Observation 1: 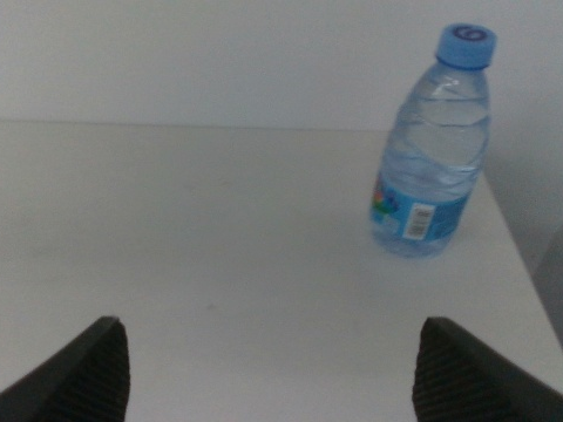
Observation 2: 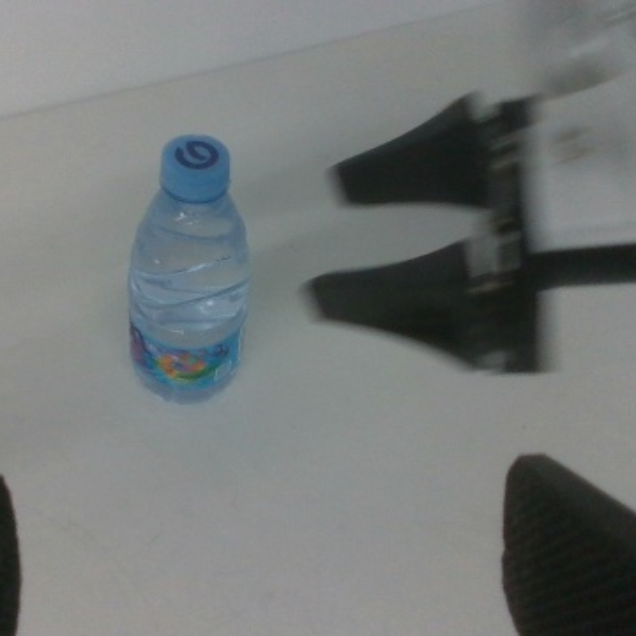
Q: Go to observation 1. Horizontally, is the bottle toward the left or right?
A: right
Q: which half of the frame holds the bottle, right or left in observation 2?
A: left
